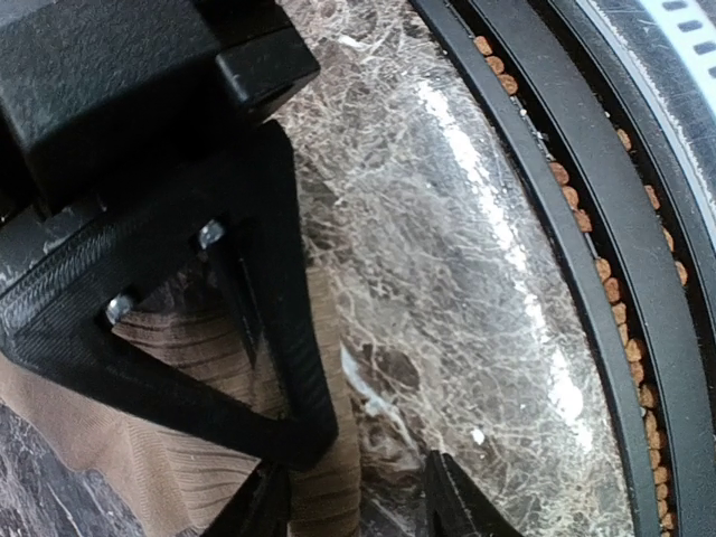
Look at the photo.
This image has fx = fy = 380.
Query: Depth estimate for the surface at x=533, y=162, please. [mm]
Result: 103 millimetres
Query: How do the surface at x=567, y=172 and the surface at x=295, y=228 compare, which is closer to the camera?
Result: the surface at x=295, y=228
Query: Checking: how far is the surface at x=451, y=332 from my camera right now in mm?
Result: 105 millimetres
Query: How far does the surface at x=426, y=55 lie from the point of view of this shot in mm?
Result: 111 millimetres
